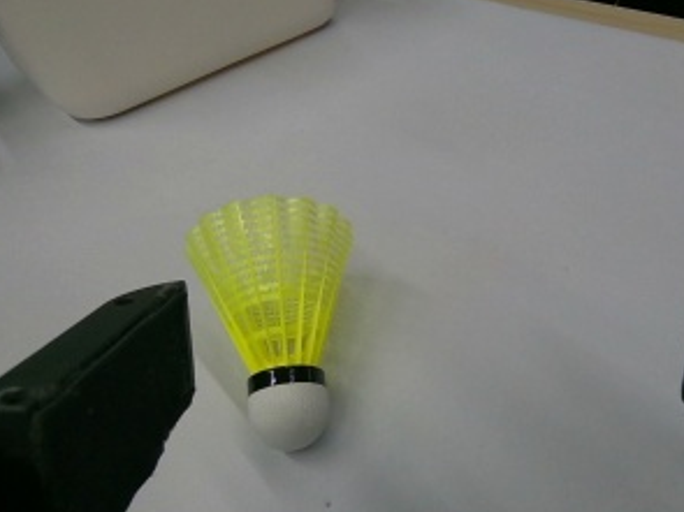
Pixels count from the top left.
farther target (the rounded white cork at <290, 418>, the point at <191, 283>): the point at <191, 283>
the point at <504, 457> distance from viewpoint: 6.1 inches
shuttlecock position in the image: <279, 304>
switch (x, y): no switch in this image
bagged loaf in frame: N
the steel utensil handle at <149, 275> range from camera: no steel utensil handle in view
